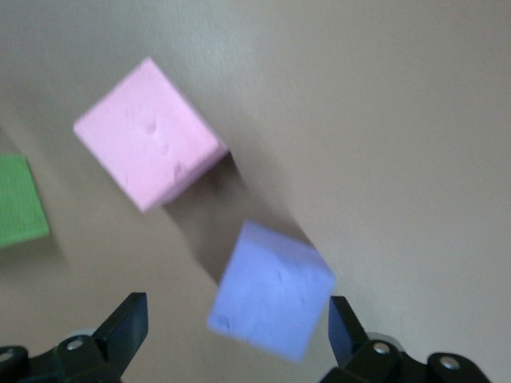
(1) Would pulling the pink block at <142, 132> to the right bring it closer to the centre of the photo?
Solution: yes
(2) Were the wrist camera rolled upside down about its lens axis, would the pink block at <142, 132> show up to the left or right of the purple block at <277, 283>?
Solution: right
(3) A curtain is lowered over the photo from its top edge. Which of the green cube at <24, 223> or the purple block at <277, 283> gets covered first?
Solution: the green cube
(4) Which direction, as seen by the camera, would carry the green cube at <24, 223> away from the purple block at <277, 283> rather than toward it: right or left?
Solution: left
(5) Which has less clearance from the photo's top edge, the green cube at <24, 223> or the purple block at <277, 283>?
Solution: the green cube
